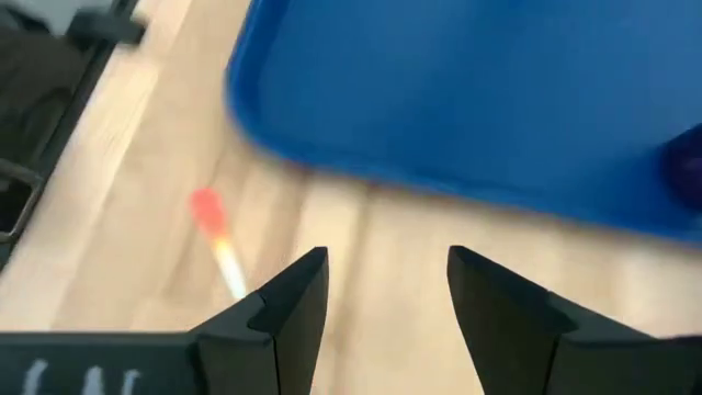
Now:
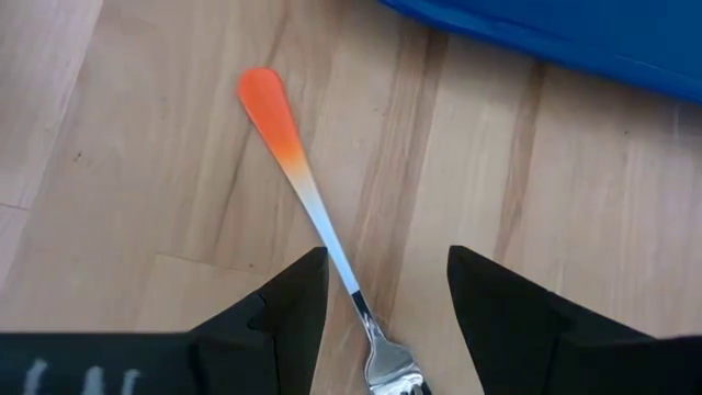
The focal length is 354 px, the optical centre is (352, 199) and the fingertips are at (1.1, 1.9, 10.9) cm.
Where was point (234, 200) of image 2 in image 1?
[184, 265]
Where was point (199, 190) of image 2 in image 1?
[164, 258]
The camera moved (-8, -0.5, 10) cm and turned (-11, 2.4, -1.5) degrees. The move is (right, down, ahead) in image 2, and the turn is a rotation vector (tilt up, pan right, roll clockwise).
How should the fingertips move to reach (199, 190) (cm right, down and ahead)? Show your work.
In image 1: (164, 258)
Lens distortion: small
With the camera's turn undone = (164, 258) rotated by (11, -2.4, 1.5) degrees = (146, 185)
Shift in x = 146 - 199 = -53 px
Pixels from centre = 146 - 352 = -206 px
Depth = (focal length · move right - pixels from centre · move ahead) / shift = (354 · (-8) - (-206) · 10) / (-53) = (-2832 - (-2060)) / (-53) = -772 / (-53) = 14.6 cm
Right of the camera = (x - centre x) · depth / focal length = (199 - 352) · 14.6 / 354 = -6.3 cm
Down from the camera = (y - centre y) · depth / focal length = (190 - 199) · 14.6 / 354 = -0.4 cm
From the fingertips = (right, down, depth) - fingertips = (-6.3, -0.4, 14.6) - (1.1, 1.9, 10.9) = (-7.4, -2.3, 3.7) cm
Between the fingers? no
